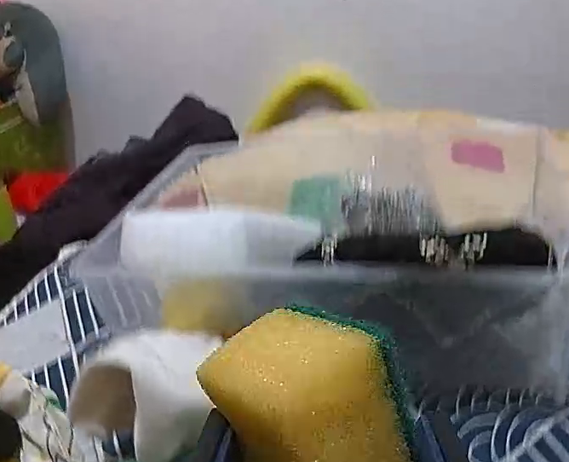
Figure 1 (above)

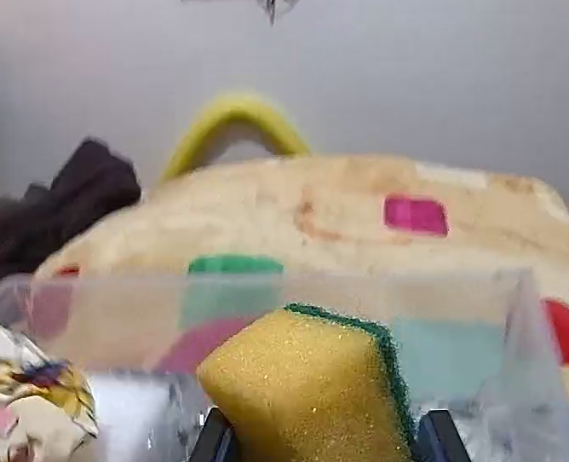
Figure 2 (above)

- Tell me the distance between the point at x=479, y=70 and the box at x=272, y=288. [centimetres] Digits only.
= 135.8
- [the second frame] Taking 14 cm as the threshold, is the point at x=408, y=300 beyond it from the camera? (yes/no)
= yes
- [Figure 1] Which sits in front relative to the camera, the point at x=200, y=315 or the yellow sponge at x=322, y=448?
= yellow sponge at x=322, y=448
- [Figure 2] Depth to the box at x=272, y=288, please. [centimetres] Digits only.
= 22.2
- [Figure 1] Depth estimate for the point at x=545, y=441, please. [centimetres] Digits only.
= 20.1
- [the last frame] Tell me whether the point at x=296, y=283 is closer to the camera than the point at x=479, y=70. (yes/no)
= yes
